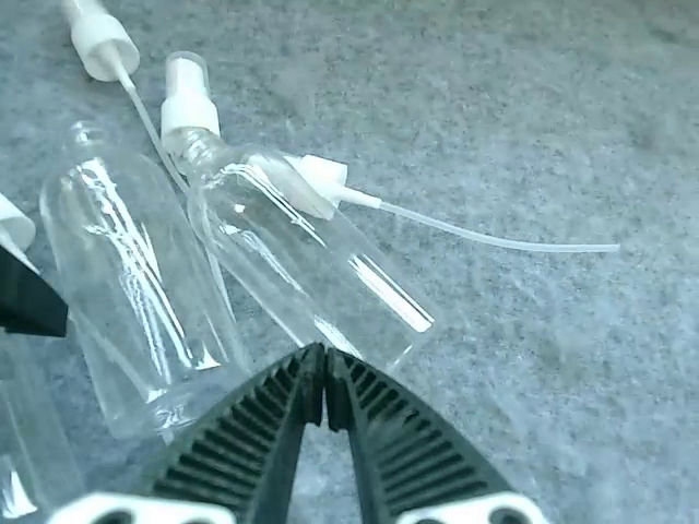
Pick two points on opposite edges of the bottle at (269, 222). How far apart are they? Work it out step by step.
Physical size ≈ 13.5 cm
Edges: (163, 105), (396, 362)
Apparent size = √((396 − 163)² + (362 − 105)²) = 347 px
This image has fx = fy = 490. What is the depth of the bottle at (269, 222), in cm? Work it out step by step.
Distance = focal length × physical size ÷ apparent size = 490 × 13.5 ÷ 347 = 19.1 cm
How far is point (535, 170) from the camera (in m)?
0.235
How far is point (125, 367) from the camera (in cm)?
15.7
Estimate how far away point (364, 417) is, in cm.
9.9
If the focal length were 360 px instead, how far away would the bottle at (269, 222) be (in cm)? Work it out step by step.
Distance = focal length × physical size ÷ apparent size = 360 × 13.5 ÷ 347 = 14.0 cm
